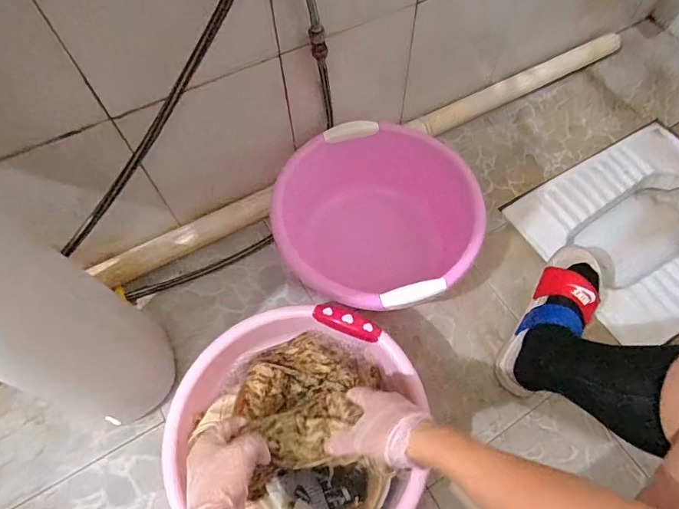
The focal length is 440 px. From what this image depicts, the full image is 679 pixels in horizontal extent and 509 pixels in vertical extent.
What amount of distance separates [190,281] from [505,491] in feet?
2.080

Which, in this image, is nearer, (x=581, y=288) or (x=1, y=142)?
(x=1, y=142)

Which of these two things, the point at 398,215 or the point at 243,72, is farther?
the point at 398,215

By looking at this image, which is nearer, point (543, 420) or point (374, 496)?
point (374, 496)

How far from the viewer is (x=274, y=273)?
0.823 metres

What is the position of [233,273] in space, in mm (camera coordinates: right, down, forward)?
(-190, 34, 812)

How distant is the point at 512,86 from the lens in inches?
38.21

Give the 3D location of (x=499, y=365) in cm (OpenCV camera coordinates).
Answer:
(26.6, 18.3, 71.4)

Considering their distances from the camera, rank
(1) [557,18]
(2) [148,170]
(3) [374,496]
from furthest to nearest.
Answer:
(1) [557,18], (2) [148,170], (3) [374,496]

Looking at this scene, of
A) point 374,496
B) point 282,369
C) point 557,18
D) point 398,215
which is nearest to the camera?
point 374,496

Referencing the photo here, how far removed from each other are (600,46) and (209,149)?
3.134 feet

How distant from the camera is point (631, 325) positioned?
0.751m

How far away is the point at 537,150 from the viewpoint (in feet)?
3.069

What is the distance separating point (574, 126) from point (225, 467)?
3.185ft

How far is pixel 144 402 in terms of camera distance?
0.741 m

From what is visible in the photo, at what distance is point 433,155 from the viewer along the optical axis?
74.2cm

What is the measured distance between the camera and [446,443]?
40.7 cm

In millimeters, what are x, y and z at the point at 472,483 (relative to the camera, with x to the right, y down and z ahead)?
(116, 199, 377)

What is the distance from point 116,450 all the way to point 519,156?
92.2cm

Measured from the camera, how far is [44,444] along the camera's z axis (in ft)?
2.334

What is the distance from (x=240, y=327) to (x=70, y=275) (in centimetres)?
30.6

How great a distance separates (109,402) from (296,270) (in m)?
0.370

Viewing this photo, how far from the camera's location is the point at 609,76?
1.054 m
